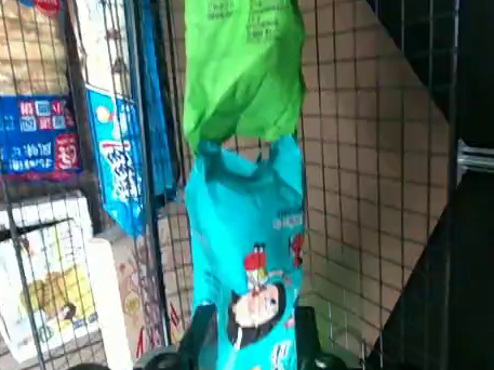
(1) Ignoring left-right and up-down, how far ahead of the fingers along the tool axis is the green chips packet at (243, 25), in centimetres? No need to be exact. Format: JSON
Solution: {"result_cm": 2}
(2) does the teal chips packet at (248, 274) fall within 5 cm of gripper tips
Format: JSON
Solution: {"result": true}
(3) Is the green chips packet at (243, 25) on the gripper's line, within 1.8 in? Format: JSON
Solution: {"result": false}
